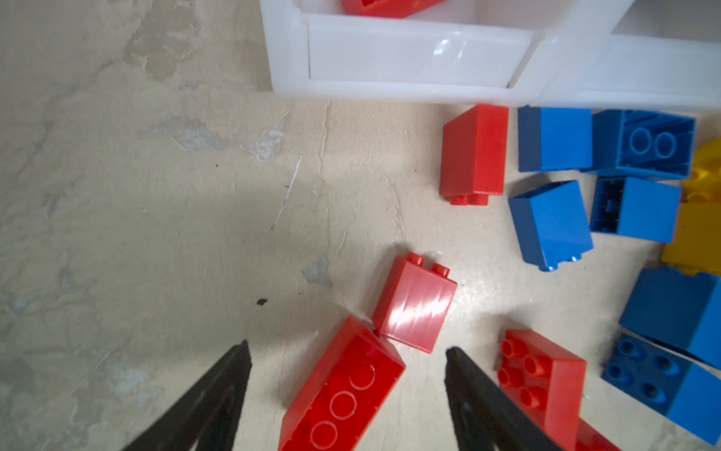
Prompt: What's the vertical direction in the image for the gripper to approach the bin at (409, 58)? Return JSON.
Response: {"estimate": "up"}

Prompt: Considering only the image's vertical axis, to reach the upturned red oblong plastic brick at (344, 394), which way does the bin at (409, 58) need to move? Return JSON.
Response: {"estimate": "down"}

Prompt: If we drive the gripper forward 4 cm, do the fingertips stop short of the point where they'd be even with the bin at (409, 58)? Return JSON.
Response: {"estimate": true}

Prompt: If I nudge the gripper to the left, will it move away from the bin at (409, 58)? Return JSON.
Response: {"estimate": true}

